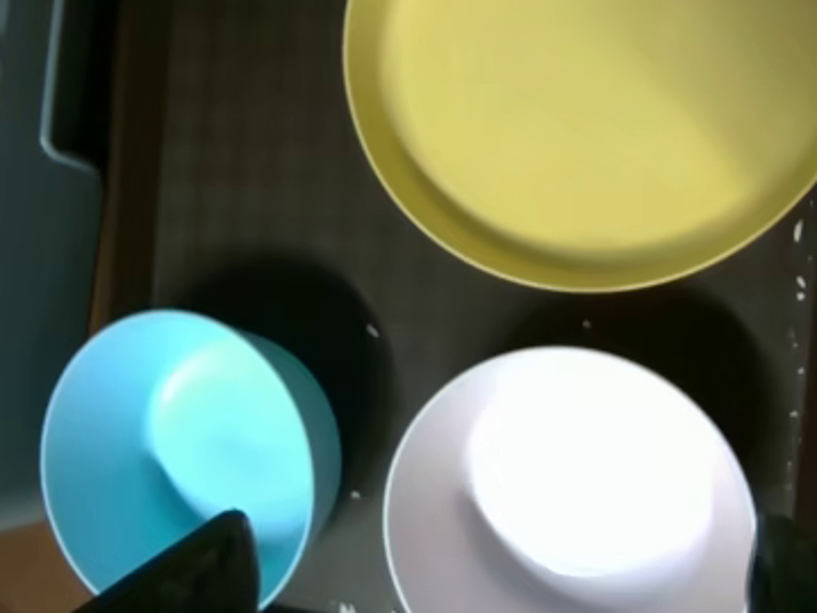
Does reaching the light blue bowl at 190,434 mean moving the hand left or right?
Left.
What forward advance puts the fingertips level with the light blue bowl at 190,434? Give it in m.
Roughly 0.194 m.
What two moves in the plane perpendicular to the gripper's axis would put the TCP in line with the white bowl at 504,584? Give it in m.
Right by 0.003 m and down by 0.134 m.
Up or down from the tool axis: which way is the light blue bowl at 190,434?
Down.
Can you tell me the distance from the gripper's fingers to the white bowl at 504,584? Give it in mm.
Roughly 189 mm.
